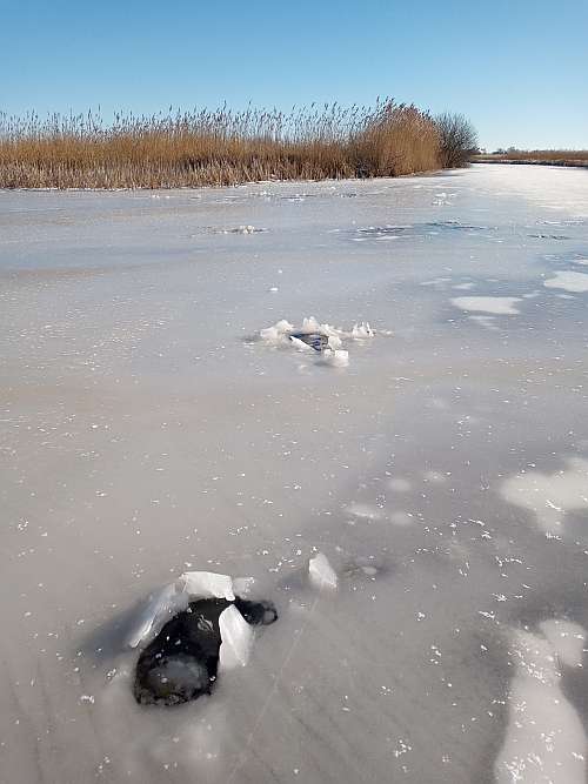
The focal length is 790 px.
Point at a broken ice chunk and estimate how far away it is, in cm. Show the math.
Position in the image: (234, 638)
Edge pixels: (233, 604), (234, 667)
Span in pixels = sqrt((234 - 233)**2 + (667 - 604)**2) = 63 px
Actual span ~ 20.0 cm
Depth = focal length * actual span / span in pixels = 790 * 20.0 / 63 = 250.8 cm
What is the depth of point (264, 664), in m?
2.473
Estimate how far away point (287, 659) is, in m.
2.487
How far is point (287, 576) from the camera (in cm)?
283.6
